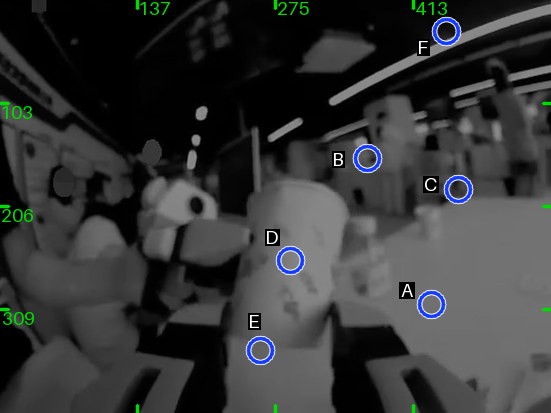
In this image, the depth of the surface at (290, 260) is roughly 11 cm.
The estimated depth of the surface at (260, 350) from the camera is 34 cm.
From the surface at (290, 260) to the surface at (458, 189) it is 324 cm.
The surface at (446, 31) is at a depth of 218 cm.
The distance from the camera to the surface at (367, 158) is 431 cm.
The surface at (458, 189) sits 239 cm from the camera.
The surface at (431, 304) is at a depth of 32 cm.
